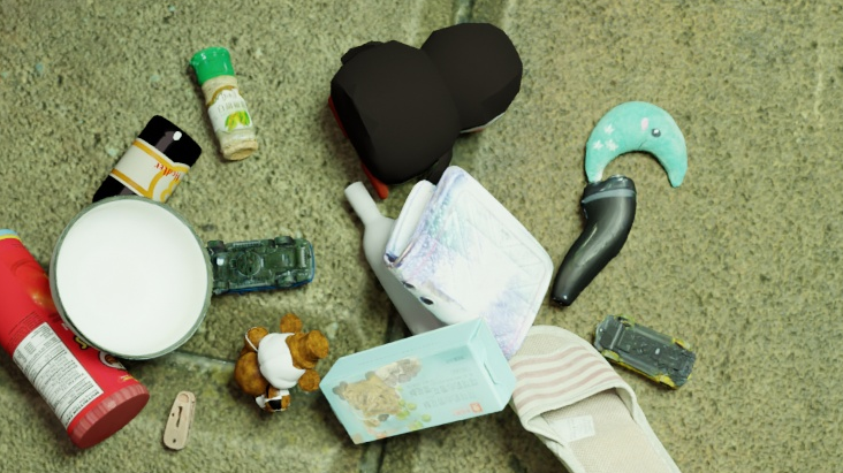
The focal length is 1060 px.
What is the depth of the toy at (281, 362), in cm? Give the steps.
Endpoints: (285, 314), (284, 409)
Actual size ≈ 9.1 cm
Size in pixels = √((285 - 284)² + (409 - 314)²) = 95 px
Distance = focal length × actual size / size in pixels = 1060 × 9.1 / 95 = 101.5 cm
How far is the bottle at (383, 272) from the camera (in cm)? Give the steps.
Endpoints: (352, 182), (424, 332)
Actual size ≈ 16.6 cm
Size in pixels = √((424 - 352)² + (332 - 182)²) = 166 px
Distance = focal length × actual size / size in pixels = 1060 × 16.6 / 166 = 106.0 cm
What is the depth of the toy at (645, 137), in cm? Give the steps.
Endpoints: (585, 148), (686, 147)
Actual size ≈ 10.3 cm
Size in pixels = √((686 - 585)² + (148 - 147)²) = 101 px
Distance = focal length × actual size / size in pixels = 1060 × 10.3 / 101 = 108.1 cm
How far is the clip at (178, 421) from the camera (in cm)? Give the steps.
Endpoints: (188, 391), (171, 450)
Actual size ≈ 6.2 cm
Size in pixels = √((188 - 171)² + (450 - 391)²) = 61 px
Distance = focal length × actual size / size in pixels = 1060 × 6.2 / 61 = 107.7 cm
